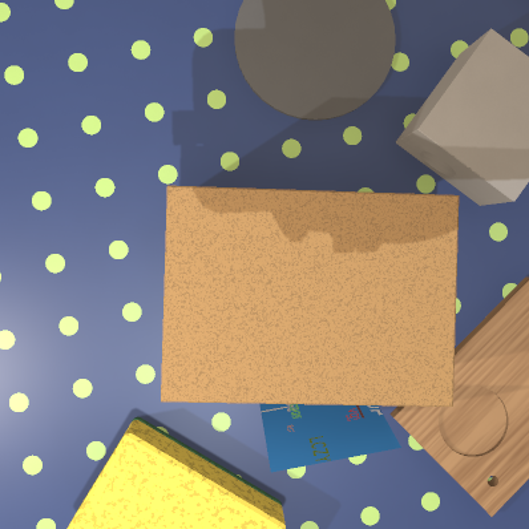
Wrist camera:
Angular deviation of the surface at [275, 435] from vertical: 12°
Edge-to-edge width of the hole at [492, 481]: 0.7 centimetres
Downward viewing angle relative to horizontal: 86°
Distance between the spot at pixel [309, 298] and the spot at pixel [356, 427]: 8.8 centimetres
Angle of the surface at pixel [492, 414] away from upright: 90°
